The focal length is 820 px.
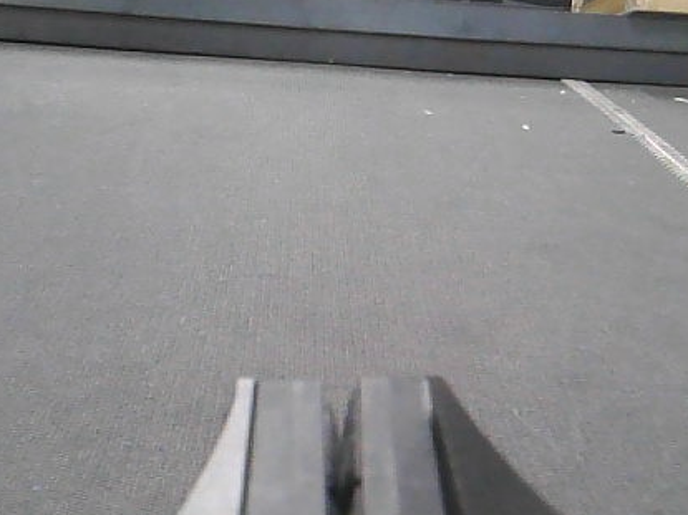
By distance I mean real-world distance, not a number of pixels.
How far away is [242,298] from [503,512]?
1.241 ft

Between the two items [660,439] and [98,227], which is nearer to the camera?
[660,439]

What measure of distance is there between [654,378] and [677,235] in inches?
7.77

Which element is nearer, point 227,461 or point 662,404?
point 227,461

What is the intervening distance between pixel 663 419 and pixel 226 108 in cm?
51.4

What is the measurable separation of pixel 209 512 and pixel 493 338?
1.188 feet

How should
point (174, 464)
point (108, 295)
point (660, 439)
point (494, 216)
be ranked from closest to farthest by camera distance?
point (174, 464)
point (660, 439)
point (108, 295)
point (494, 216)

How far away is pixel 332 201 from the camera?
59.1cm

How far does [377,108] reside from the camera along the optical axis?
2.657 feet

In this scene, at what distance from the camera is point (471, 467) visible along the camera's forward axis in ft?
0.307

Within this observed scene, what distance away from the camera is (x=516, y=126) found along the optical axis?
0.786 meters

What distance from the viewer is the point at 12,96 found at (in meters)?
0.744

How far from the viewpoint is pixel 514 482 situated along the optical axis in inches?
3.75

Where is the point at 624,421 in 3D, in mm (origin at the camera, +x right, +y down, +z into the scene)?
(127, 74, 380)

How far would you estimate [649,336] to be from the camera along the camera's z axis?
17.71 inches

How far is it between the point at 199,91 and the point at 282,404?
0.742 m

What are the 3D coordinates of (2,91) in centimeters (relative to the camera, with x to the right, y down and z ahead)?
(-31.8, -15.5, 75.7)

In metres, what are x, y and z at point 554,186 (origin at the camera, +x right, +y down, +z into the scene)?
(0.166, -0.057, 0.649)

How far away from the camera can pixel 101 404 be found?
364 mm

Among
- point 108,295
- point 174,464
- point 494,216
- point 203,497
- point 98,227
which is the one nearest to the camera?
point 203,497

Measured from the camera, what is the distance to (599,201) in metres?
0.626

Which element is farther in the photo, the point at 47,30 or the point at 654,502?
the point at 47,30

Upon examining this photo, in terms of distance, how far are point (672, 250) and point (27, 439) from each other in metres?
0.417
